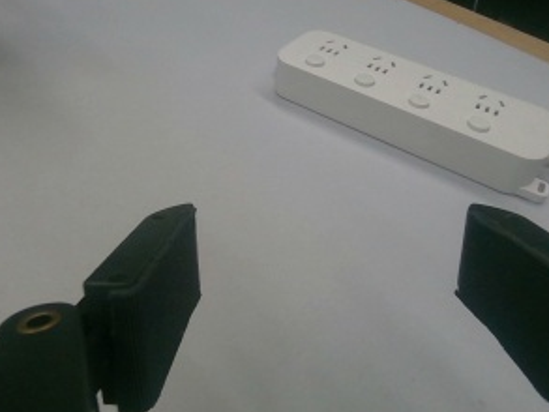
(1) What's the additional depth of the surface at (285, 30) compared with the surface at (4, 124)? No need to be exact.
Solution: Around 12 centimetres.
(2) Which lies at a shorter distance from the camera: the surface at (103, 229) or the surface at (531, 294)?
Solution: The surface at (531, 294).
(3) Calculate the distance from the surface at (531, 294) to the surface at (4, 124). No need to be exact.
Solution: Around 32 centimetres.
